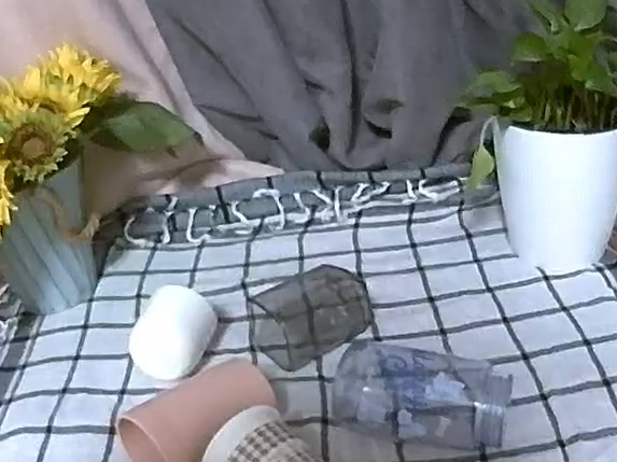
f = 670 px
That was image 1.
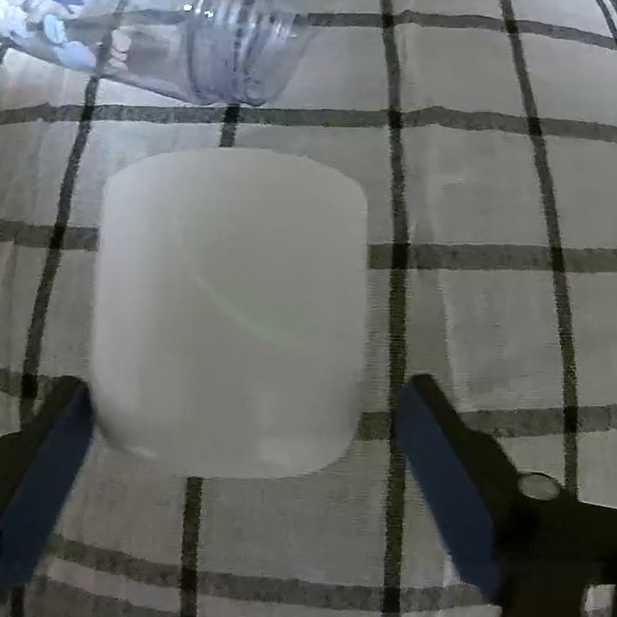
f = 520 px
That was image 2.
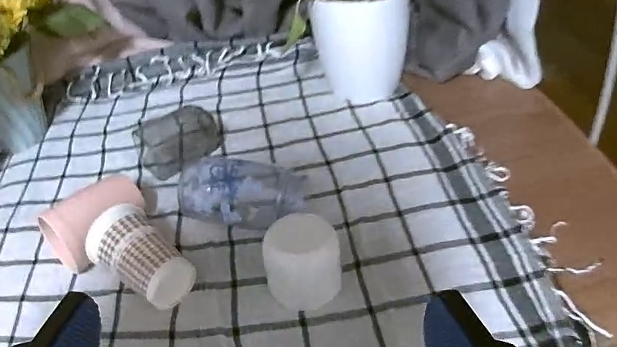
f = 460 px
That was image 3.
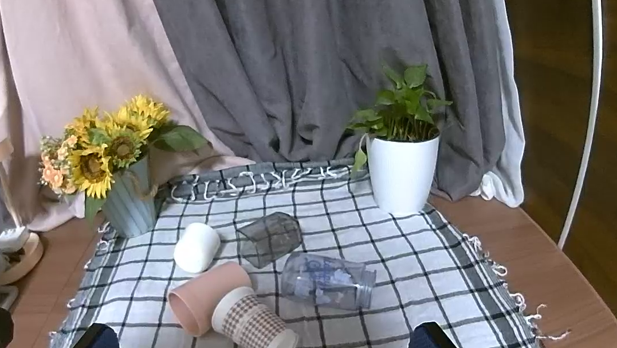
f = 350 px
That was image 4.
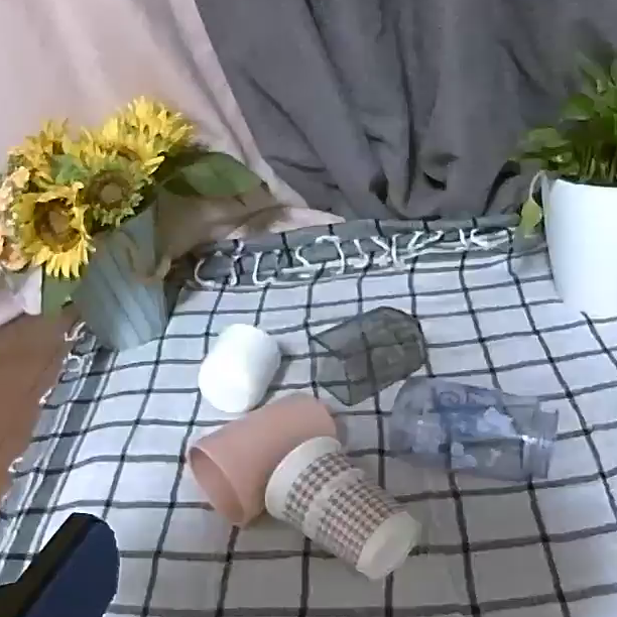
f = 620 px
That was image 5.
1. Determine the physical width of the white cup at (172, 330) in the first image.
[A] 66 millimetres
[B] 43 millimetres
A
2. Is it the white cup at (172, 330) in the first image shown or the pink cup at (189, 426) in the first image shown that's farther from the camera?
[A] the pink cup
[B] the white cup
B
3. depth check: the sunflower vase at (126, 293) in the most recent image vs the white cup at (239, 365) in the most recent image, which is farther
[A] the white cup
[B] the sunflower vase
B
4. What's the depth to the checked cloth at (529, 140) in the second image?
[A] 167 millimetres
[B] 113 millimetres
A
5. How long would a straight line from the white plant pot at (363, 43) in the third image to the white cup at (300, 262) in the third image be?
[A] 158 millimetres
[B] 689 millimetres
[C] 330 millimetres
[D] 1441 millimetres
C
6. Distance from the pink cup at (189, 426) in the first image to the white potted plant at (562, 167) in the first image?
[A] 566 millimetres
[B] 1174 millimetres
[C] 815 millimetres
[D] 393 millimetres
D
